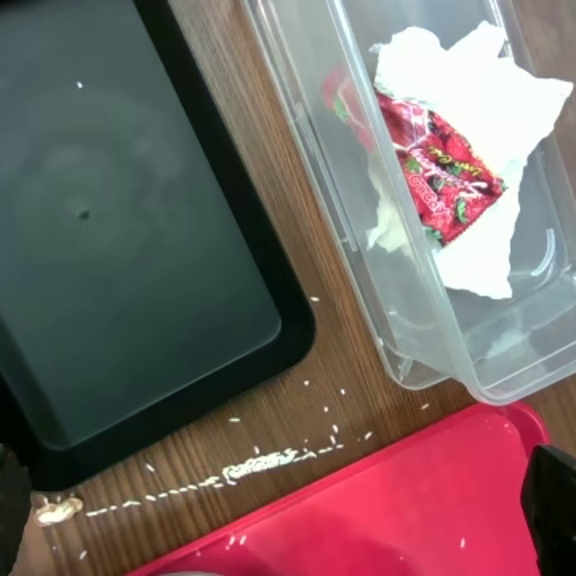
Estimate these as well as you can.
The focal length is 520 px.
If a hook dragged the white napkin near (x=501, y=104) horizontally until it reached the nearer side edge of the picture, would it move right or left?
right
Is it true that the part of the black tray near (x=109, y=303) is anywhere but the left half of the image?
no
